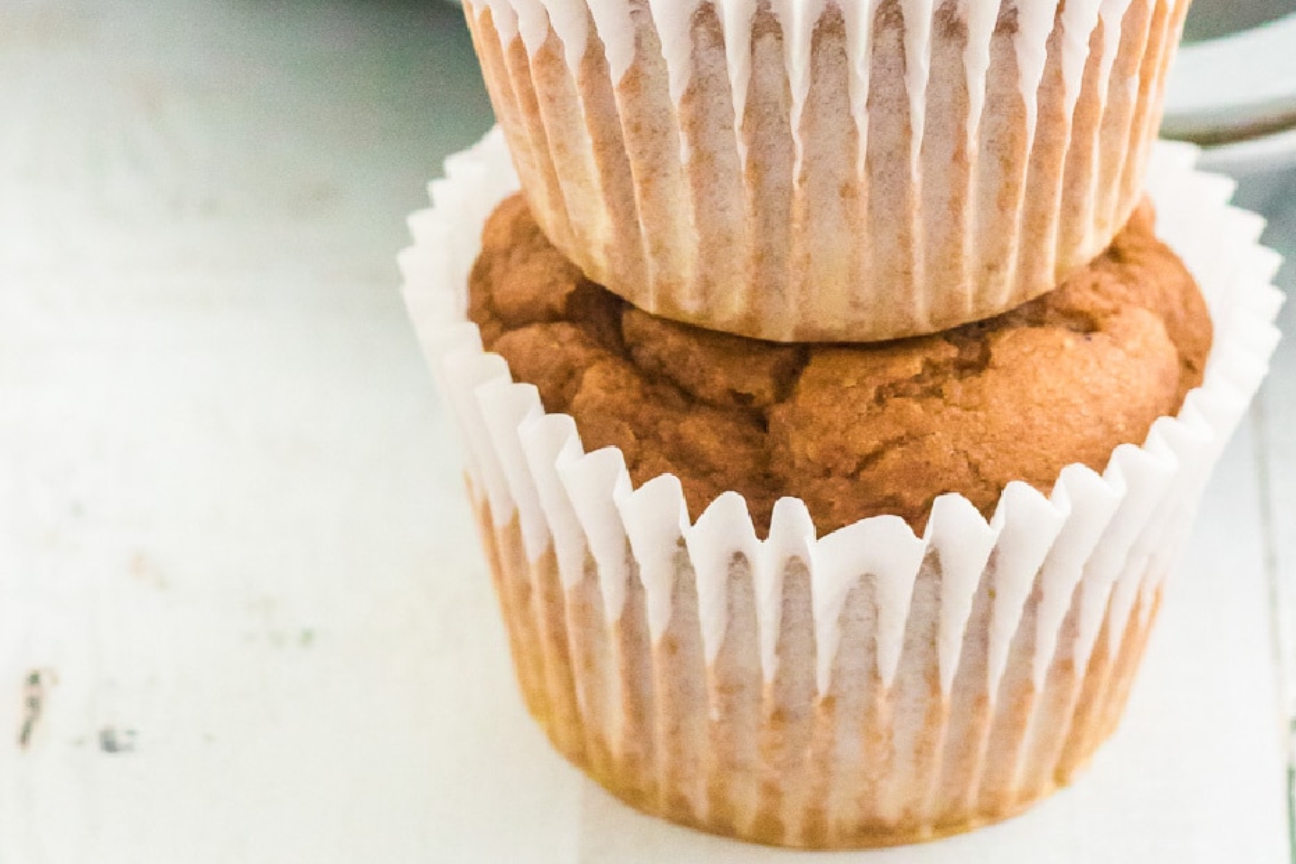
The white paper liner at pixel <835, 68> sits ten inches from the camera.
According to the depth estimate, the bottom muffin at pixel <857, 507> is eleven inches from the camera.
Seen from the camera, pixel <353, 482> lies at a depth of thirteen inches.
